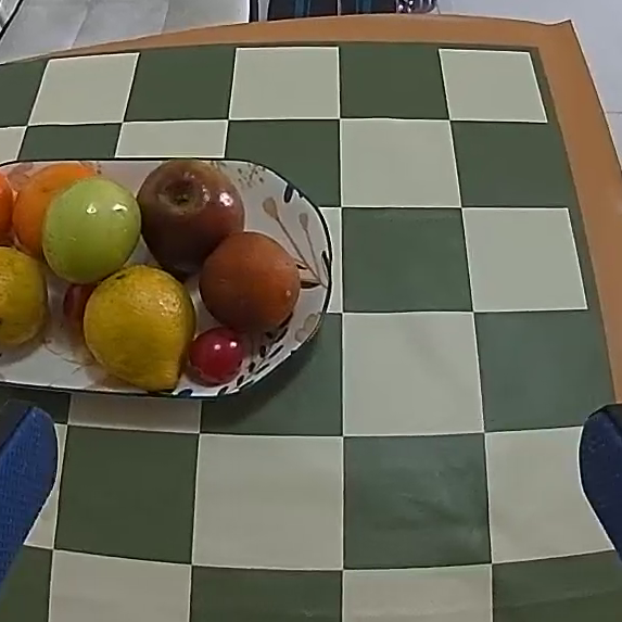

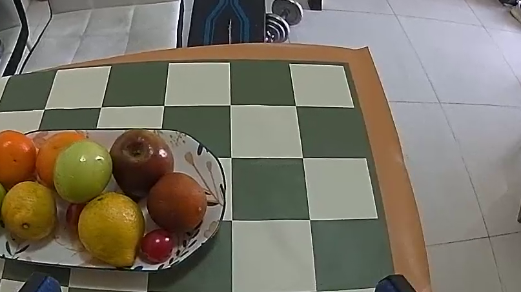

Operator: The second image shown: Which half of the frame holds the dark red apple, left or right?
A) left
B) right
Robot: A
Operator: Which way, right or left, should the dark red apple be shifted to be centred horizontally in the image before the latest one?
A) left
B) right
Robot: B
